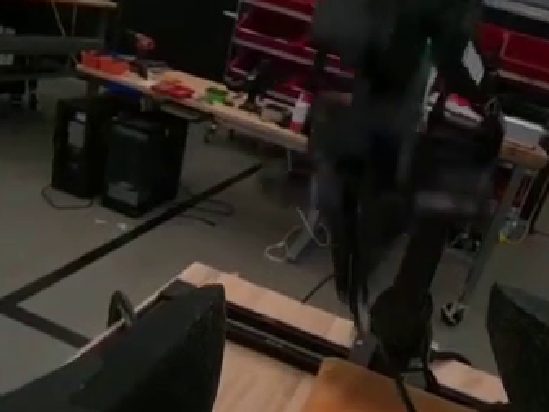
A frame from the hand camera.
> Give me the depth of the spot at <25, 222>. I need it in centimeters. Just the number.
290.7
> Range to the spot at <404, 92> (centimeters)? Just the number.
34.9
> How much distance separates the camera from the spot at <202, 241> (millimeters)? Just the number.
3175
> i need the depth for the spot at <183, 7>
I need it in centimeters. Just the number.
489.3
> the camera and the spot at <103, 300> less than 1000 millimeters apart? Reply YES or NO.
NO
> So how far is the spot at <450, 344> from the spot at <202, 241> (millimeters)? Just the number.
1517
